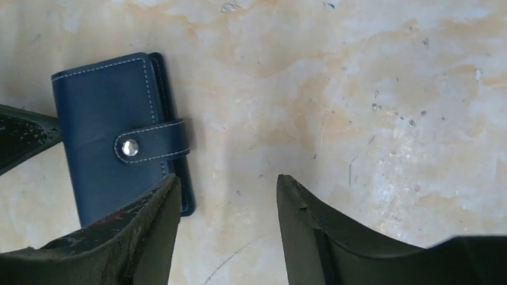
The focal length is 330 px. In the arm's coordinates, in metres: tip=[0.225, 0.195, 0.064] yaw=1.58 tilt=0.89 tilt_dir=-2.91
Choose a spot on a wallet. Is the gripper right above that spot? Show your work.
Wallet: at (125, 140)
Where the gripper would land: (252, 168)
Offset right in the picture ≈ -0.071 m
Offset up in the picture ≈ 0.016 m
Picture right, in the arm's axes = (cos(yaw), sin(yaw)) = (cos(1.58), sin(1.58)) = (-0.009, 1.000)
Picture up, in the arm's axes = (-sin(yaw), cos(yaw)) = (-1.000, -0.009)
Move = offset right × picture right + offset up × picture up = -0.071 × (-0.009, 1.000) + 0.016 × (-1.000, -0.009) = (-0.015, -0.071) m
New position = tip + move = (0.225, 0.195) + (-0.015, -0.071) = (0.210, 0.124) m
Distance to move = √((-0.015)² + (-0.071)²) = 0.073 m
Lined up (within 0.02 m)? 0.073 ≥ 0.02, so no
